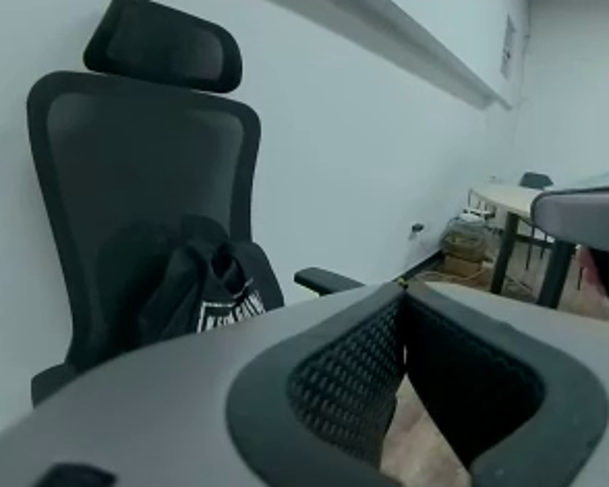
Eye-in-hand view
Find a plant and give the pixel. This photo doesn't show any plant.
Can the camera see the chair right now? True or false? True
